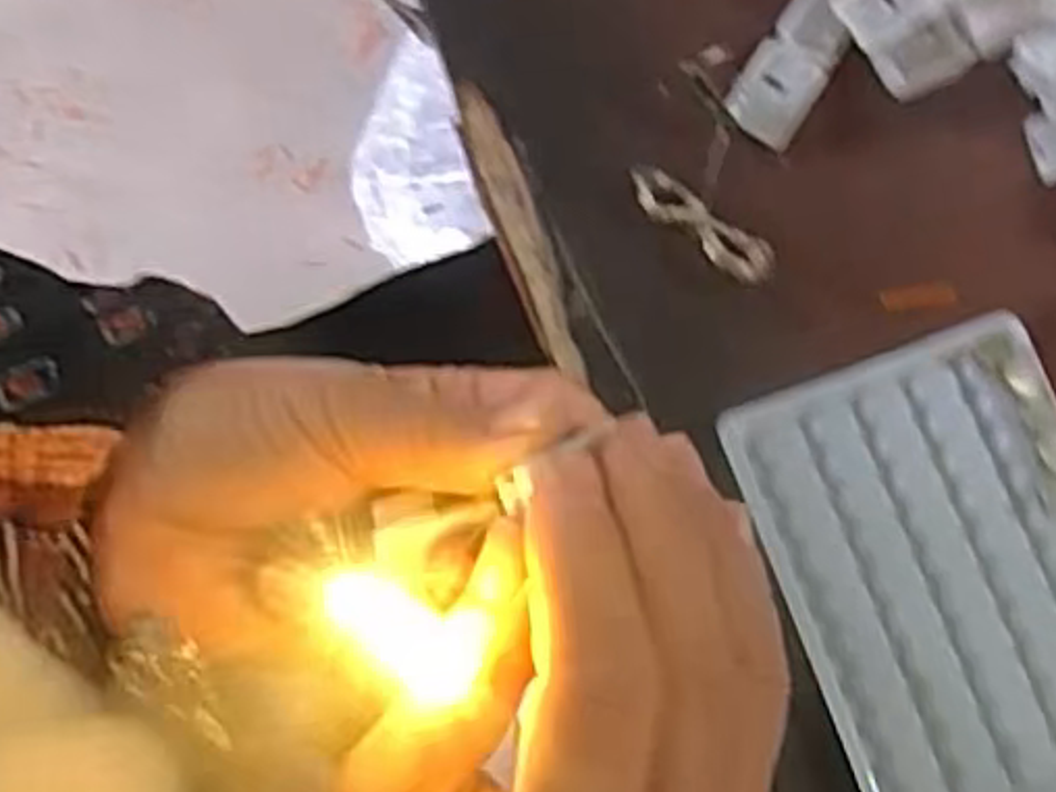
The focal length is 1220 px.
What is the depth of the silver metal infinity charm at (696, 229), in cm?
35.4
